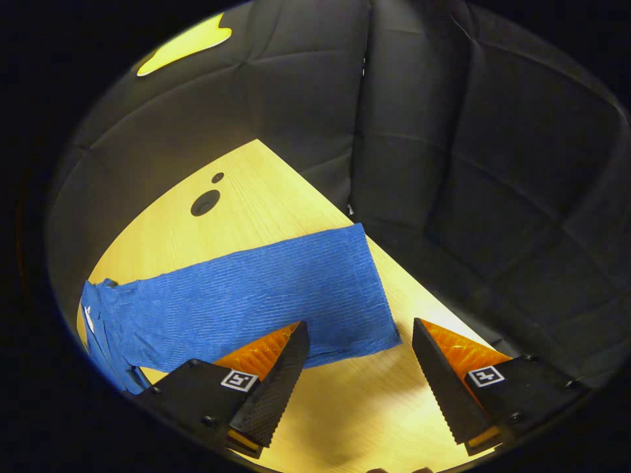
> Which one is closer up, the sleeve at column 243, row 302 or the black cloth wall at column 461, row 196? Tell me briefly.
The sleeve, it seems.
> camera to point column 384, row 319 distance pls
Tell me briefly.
Roughly 0.132 m.
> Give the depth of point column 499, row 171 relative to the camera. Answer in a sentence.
The camera is 0.320 m from point column 499, row 171.
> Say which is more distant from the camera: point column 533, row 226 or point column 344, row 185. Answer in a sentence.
Point column 344, row 185 is further away.
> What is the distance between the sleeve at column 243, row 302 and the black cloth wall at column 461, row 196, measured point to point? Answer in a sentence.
I get 0.575 m.
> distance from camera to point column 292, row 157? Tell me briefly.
0.495 m from the camera.
